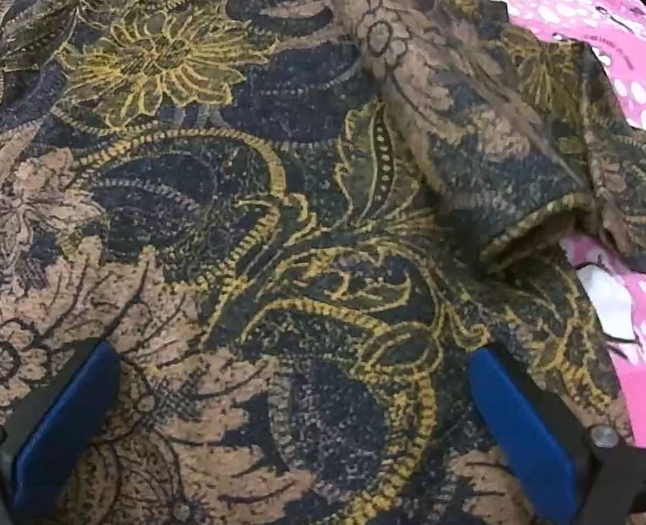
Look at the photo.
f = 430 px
Please tell me the depth of the surface at [131, 487] as seen from the camera. [centimeters] Digits only. 8.5
Of the surface at [10, 295] and the surface at [463, 43], which has the smaller depth? surface at [10, 295]
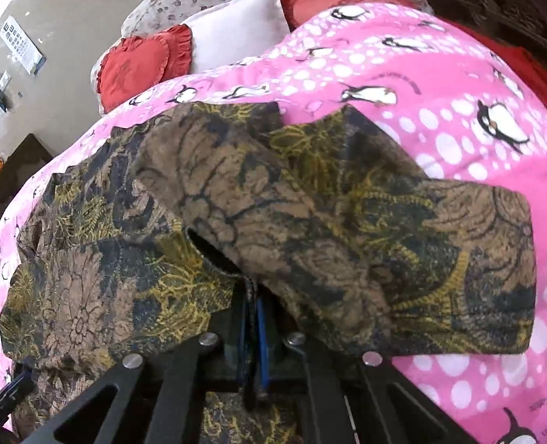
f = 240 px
Please tell me the depth of the surface at [394, 220] as seen from the camera. [centimeters] Digits only. 11.3
Of the surface at [224, 199] and the surface at [73, 81], which has the smaller depth? surface at [224, 199]
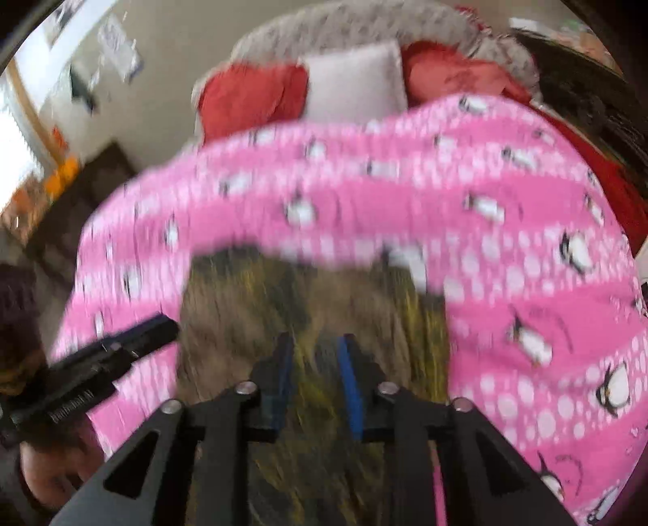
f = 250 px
Please tell me the depth of the surface at [388, 417] as seen from the camera. [centimeters] Digits only. 6.4
Of the surface at [352, 147] and the surface at [443, 177], which has the smaller depth? surface at [443, 177]
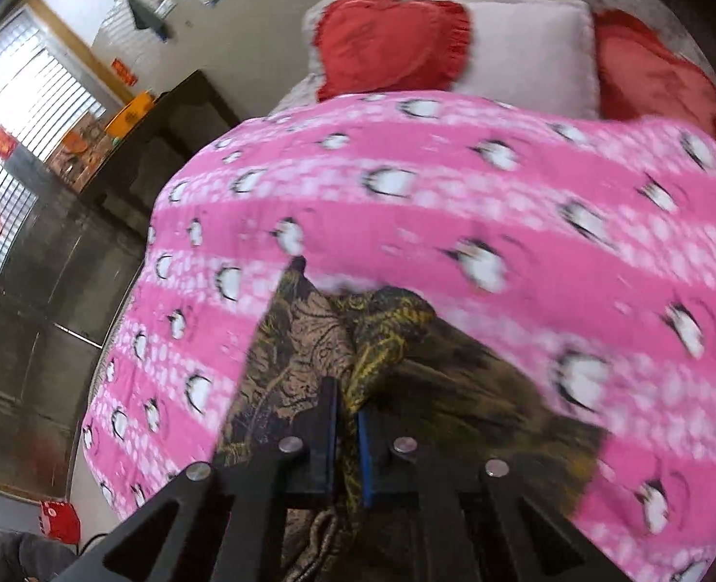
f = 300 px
Please tell me the depth of the surface at [527, 299] as seen from the camera. [centimeters] Digits only. 18.1
Of the surface at [373, 150] and the surface at [503, 442], which has the smaller depth? surface at [503, 442]
